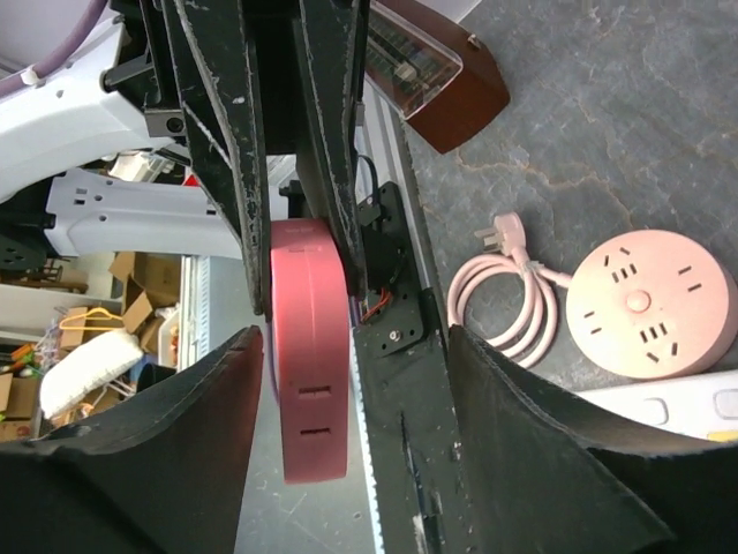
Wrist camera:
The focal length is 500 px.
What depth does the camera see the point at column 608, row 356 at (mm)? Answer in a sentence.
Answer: The range from the camera to the point at column 608, row 356 is 339 millimeters.
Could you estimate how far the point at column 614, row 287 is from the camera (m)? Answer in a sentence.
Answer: Looking through the camera, the point at column 614, row 287 is about 0.347 meters away.
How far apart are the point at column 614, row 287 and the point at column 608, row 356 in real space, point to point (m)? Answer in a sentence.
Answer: The direct distance between the point at column 614, row 287 and the point at column 608, row 356 works out to 0.047 meters.
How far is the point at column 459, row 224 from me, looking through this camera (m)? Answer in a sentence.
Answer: Measured from the camera, the point at column 459, row 224 is 0.503 meters away.
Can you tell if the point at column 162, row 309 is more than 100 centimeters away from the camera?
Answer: yes
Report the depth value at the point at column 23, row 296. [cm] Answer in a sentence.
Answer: From the viewpoint of this photo, the point at column 23, row 296 is 318.5 centimeters away.
